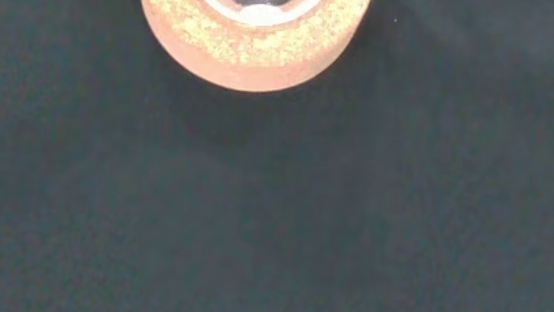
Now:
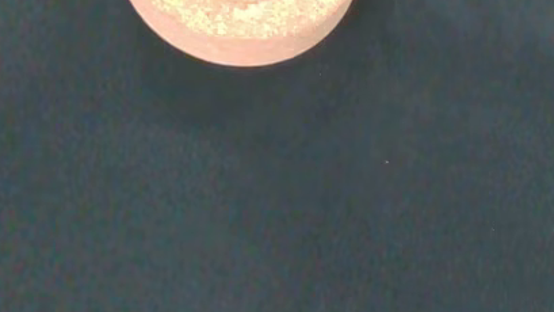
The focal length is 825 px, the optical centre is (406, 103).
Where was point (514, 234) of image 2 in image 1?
[512, 236]
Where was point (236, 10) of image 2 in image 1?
[256, 40]
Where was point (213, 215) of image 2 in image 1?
[237, 228]
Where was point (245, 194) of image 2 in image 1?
[266, 209]
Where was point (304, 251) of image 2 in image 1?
[321, 259]
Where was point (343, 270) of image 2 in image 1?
[358, 275]
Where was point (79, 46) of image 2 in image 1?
[109, 79]
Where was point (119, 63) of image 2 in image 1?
[147, 92]
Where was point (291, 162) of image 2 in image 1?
[307, 177]
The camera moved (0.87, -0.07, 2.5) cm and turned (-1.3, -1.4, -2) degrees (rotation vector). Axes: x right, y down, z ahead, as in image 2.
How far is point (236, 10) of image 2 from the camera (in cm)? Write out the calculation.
In image 1: (256, 40)
Lens distortion: small
Corrected for the turn = (256, 40) rotated by (1.3, 1.4, 2) degrees = (279, 17)
Shift in x = 279 - 236 = 43 px
Pixels from centre = 279 - 406 = -127 px
Depth = (focal length · move right - pixels from centre · move ahead) / shift = (825 · 0.87 - (-127) · 2.5) / 43 = (717.75 - (-317.5)) / 43 = 1035.25 / 43 = 24.1 cm
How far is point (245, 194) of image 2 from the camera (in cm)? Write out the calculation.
In image 1: (266, 209)
Lens distortion: small
Corrected for the turn = (266, 209) rotated by (1.3, 1.4, 2) degrees = (284, 185)
Shift in x = 284 - 245 = 39 px
Pixels from centre = 284 - 406 = -122 px
Depth = (focal length · move right - pixels from centre · move ahead) / shift = (825 · 0.87 - (-122) · 2.5) / 39 = (717.75 - (-305)) / 39 = 1022.75 / 39 = 26.2 cm
